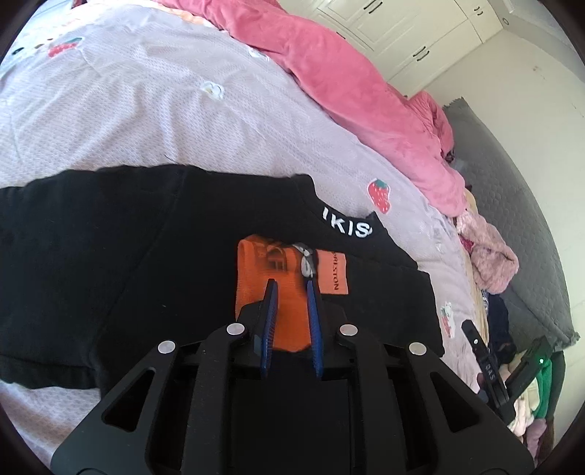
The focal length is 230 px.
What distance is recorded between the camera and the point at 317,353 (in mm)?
70

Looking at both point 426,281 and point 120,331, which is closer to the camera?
point 120,331

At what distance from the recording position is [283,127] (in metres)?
0.281

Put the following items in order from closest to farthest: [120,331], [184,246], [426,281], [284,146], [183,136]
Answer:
[120,331], [184,246], [183,136], [284,146], [426,281]

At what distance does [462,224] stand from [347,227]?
906mm

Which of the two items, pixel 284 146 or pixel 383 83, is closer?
pixel 284 146

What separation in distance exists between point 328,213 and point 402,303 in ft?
0.500

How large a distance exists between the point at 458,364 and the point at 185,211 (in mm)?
587

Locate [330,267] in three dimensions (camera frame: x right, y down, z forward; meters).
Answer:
(0.038, 0.034, 0.221)

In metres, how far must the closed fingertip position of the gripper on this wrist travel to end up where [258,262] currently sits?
0.043

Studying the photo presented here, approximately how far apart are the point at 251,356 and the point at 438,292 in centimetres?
47.9

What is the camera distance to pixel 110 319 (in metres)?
0.087

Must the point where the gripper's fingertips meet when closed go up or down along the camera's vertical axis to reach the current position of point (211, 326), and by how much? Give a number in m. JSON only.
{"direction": "down", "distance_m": 0.024}

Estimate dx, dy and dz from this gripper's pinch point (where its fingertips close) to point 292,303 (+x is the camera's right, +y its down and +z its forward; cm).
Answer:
(0.1, 1.6, 2.5)

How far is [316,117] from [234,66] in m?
0.166

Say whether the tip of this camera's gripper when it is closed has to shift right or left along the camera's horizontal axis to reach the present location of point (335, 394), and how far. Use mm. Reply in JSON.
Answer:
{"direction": "right", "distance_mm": 37}

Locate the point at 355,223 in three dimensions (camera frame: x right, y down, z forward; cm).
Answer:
(7.9, -1.2, 27.3)

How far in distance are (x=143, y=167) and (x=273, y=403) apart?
201 mm

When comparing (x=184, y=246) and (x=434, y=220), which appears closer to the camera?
(x=184, y=246)

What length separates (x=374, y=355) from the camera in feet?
0.205

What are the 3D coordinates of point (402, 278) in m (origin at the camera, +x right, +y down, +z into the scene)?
(0.152, 0.063, 0.281)

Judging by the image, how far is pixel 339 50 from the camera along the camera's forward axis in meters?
0.362

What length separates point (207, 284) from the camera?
0.138m

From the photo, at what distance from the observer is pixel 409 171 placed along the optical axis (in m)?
0.467

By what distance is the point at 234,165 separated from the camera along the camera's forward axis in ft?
0.690

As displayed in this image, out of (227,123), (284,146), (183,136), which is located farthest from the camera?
(284,146)

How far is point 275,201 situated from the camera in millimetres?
203
